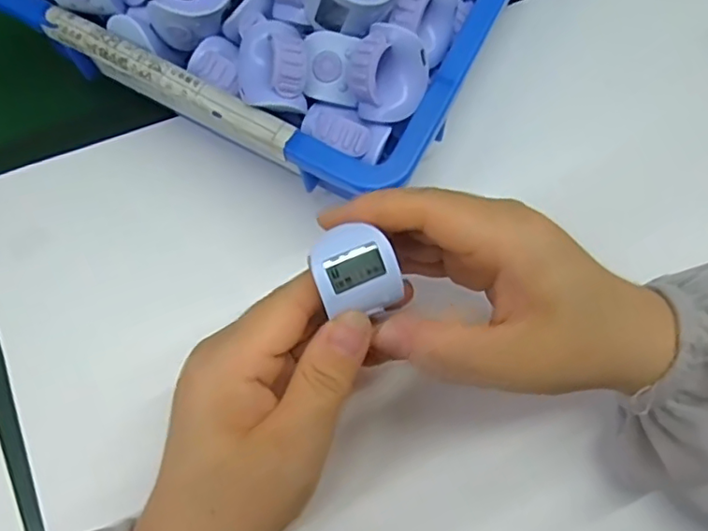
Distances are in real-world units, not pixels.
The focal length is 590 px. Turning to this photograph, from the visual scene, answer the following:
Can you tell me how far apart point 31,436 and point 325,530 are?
14.7 centimetres

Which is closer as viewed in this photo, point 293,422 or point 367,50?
point 293,422

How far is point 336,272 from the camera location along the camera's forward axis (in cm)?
21.3

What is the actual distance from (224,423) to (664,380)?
16.6cm

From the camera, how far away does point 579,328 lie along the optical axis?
0.209 meters

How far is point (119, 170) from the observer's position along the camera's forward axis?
32.8 cm

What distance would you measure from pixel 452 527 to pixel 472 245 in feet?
0.484

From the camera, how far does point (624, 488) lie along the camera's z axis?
26.6cm

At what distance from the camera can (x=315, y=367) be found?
0.214 meters

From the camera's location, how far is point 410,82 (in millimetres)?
262

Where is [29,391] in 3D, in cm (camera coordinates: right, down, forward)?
(-15.8, 6.1, 29.0)

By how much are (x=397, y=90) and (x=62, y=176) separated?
0.623 feet

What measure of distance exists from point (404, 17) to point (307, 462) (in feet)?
0.644

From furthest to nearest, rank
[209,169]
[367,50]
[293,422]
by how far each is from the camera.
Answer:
1. [209,169]
2. [367,50]
3. [293,422]

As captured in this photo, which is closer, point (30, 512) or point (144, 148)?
point (30, 512)

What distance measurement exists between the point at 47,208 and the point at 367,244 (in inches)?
7.86

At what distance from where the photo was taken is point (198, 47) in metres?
0.287

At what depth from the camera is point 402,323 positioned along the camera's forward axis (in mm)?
216

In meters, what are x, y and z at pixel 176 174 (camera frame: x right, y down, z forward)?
(-0.099, -0.051, 0.328)

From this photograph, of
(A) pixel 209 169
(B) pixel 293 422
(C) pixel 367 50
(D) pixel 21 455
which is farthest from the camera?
(A) pixel 209 169

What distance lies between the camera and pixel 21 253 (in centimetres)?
31.0

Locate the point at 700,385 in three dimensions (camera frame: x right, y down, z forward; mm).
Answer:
(131, 45, 217)

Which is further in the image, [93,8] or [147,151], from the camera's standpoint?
[147,151]
